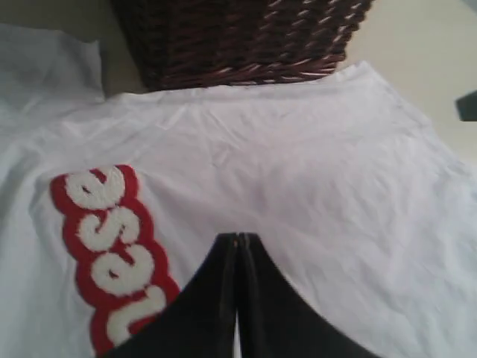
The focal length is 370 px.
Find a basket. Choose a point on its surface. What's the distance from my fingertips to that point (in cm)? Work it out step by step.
Where the fingertips would meet: at (242, 260), depth ≈ 12.0 cm
Basket: at (186, 44), depth ≈ 35.1 cm
Ahead = object depth − fingertip depth = 35.1 − 12.0 = 23.1 cm
Right of the fingertips ≈ -5.0 cm
Down from the fingertips ≈ -14.5 cm
Straight-line distance = √(ahead² + right² + down²) = √(23.1² + (-5.0)² + (-14.5)²) = 27.7 cm
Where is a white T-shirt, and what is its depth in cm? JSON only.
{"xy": [329, 167], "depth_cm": 40.2}
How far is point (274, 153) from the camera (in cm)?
39.6
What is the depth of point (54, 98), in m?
0.372
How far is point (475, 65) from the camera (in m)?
0.649
